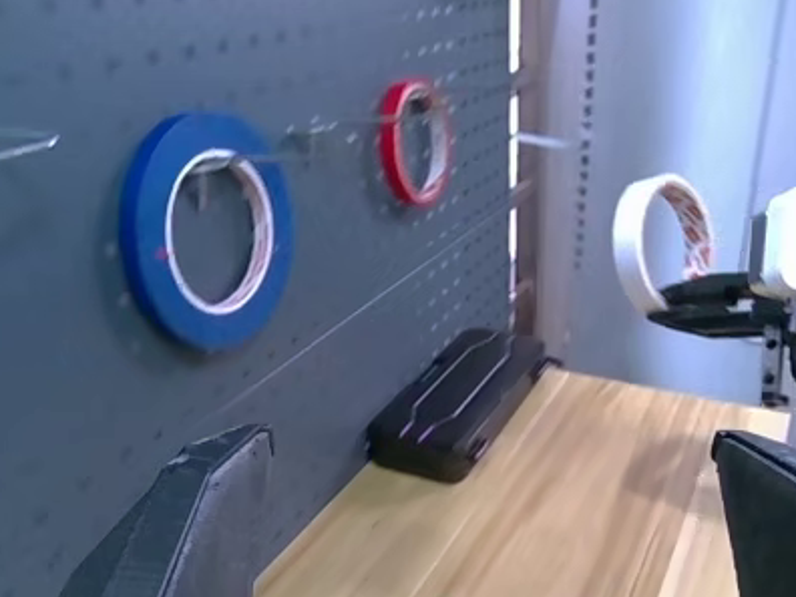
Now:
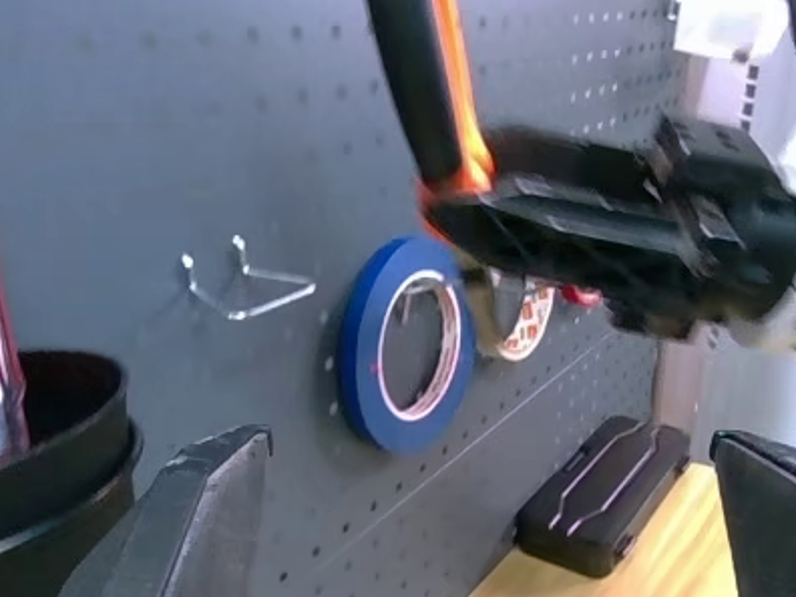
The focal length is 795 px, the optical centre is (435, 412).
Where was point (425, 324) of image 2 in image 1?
[230, 213]
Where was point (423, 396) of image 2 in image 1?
[235, 292]
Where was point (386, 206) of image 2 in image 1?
[157, 72]
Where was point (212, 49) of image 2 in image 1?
out of view
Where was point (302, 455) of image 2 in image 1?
[89, 350]
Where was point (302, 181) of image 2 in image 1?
[45, 33]
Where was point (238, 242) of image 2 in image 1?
out of view
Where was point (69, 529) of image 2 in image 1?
out of view
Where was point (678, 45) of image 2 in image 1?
out of view
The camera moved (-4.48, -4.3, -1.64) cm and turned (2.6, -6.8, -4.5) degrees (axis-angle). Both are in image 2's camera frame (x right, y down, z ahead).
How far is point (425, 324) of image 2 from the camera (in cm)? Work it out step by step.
Match in image 1: (230, 213)
Lens distortion: small
Corrected for the turn = (230, 213) rotated by (-2.6, 6.8, 4.5) degrees = (344, 244)
Parallax in x = 344 - 425 = -81 px
Pixels from centre = 344 - 435 = -91 px
Depth = (focal length · move right - pixels from centre · move ahead) / parallax = (795 · (-4.48) - (-91) · (-1.64)) / (-81) = (-3561.6 - 149.24) / (-81) = -3710.84 / (-81) = 45.8 cm
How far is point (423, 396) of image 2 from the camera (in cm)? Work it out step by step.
Match in image 1: (235, 292)
Lens distortion: small
Corrected for the turn = (235, 292) rotated by (-2.6, 6.8, 4.5) degrees = (342, 320)
Parallax in x = 342 - 423 = -81 px
Pixels from centre = 342 - 435 = -93 px
Depth = (focal length · move right - pixels from centre · move ahead) / parallax = (795 · (-4.48) - (-93) · (-1.64)) / (-81) = (-3561.6 - 152.52) / (-81) = -3714.12 / (-81) = 45.9 cm
